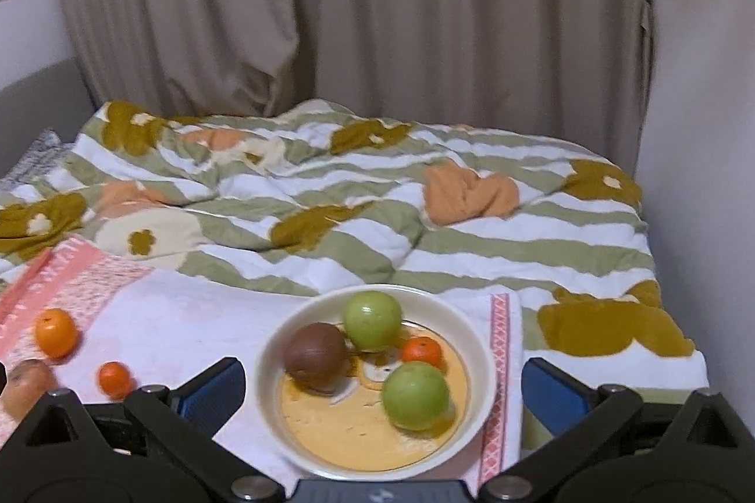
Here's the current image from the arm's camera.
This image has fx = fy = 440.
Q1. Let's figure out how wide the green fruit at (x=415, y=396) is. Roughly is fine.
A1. Roughly 5cm.

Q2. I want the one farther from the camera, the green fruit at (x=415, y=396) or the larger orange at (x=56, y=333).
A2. The larger orange.

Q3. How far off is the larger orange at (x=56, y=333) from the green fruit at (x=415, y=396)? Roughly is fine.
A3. Roughly 39cm.

